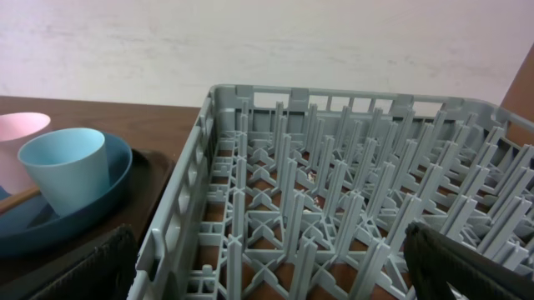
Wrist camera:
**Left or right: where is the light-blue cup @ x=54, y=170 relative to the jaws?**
Left

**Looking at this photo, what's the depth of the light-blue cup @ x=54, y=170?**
25.7 cm

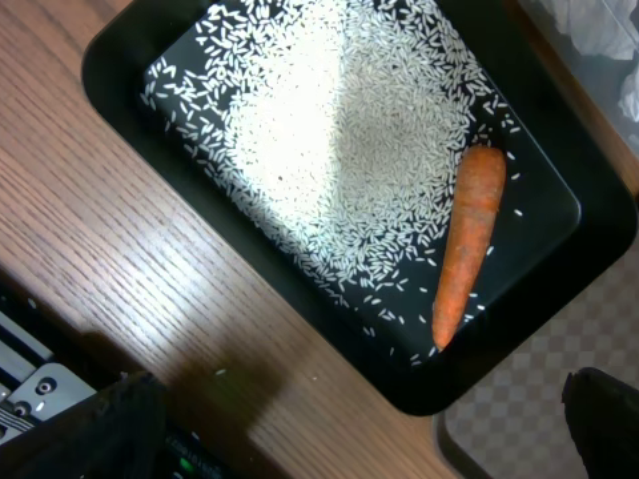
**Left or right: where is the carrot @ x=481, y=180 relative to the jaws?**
Right

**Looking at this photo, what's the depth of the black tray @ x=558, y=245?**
29.1 cm

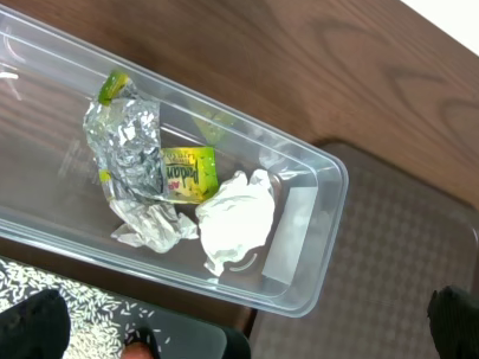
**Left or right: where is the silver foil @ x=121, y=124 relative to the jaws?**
Left

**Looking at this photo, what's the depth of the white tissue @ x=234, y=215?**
35.2 cm

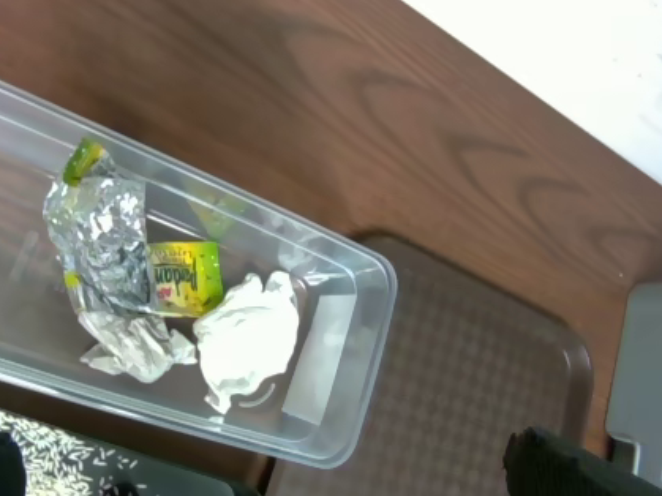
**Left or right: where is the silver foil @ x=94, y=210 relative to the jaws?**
Left

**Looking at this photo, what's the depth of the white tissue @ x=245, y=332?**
35.2 cm

